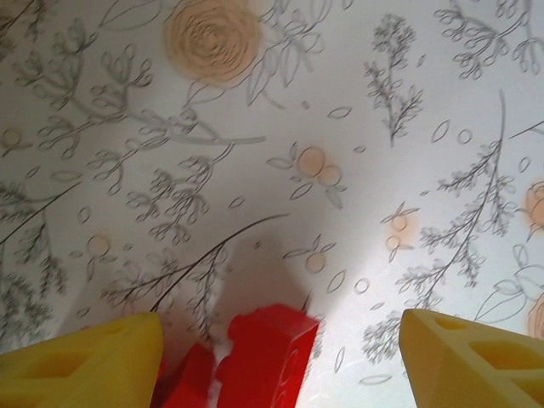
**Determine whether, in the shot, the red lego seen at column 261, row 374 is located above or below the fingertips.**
The red lego seen at column 261, row 374 appears below the fingertips in the shot.

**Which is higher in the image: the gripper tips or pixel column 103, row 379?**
In the image, the gripper tips appear higher than pixel column 103, row 379.

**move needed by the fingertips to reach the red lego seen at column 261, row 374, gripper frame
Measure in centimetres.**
The red lego seen at column 261, row 374 is 0.6 cm to the left, 2.8 cm down and 0.5 cm forward.

